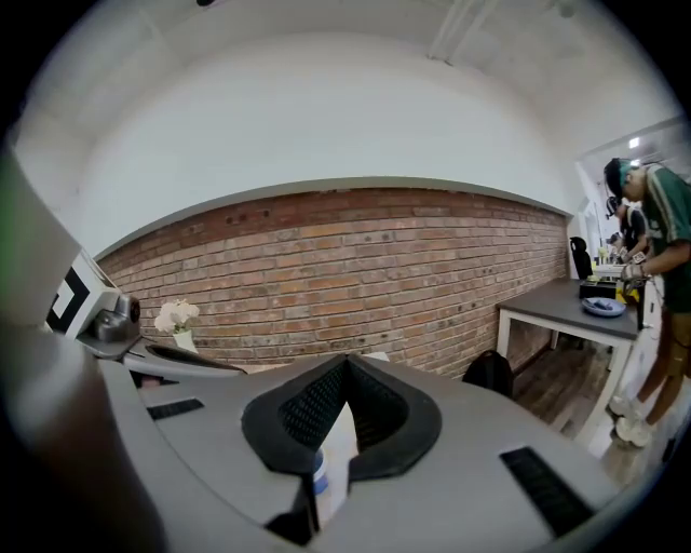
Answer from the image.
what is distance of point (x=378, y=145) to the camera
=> 0.587 m from the camera.
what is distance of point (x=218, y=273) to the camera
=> 0.672 m from the camera.
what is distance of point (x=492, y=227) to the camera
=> 0.799 m from the camera.
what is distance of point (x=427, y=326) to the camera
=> 0.766 m from the camera.
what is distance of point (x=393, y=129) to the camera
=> 0.591 m from the camera.
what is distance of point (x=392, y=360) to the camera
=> 0.753 m from the camera.
